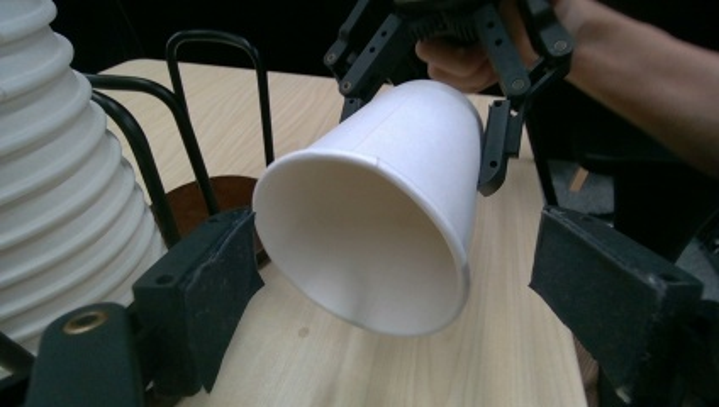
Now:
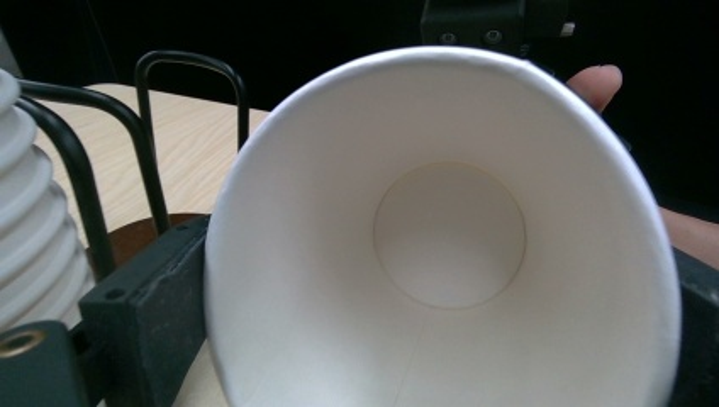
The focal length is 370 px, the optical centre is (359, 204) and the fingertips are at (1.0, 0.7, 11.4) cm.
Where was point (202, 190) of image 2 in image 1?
[236, 153]
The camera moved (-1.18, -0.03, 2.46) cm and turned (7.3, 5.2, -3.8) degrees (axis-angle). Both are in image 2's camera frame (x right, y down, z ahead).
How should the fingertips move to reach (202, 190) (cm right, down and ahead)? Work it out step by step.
Same point in image 1: (236, 153)
Lens distortion: small
Corrected for the turn = (236, 153) rotated by (-7.3, -5.2, 3.8) degrees = (201, 190)
Disparity in x = 201 - 202 = -1 px, too small to triangulate
Depth by eye ≈ 33.3 cm
Right of the camera = (x - centre x) * depth / focal length = (202 - 359) * 33.3 / 370 = -14.1 cm
Down from the camera = (y - centre y) * depth / focal length = (190 - 204) * 33.3 / 370 = -1.3 cm
Offset = (right, down, depth) - fingertips = (-14.1, -1.3, 33.3) - (1.0, 0.7, 11.4) = (-15.1, -2.0, 21.9) cm
If I closed now, would that point be between the fingertips? no
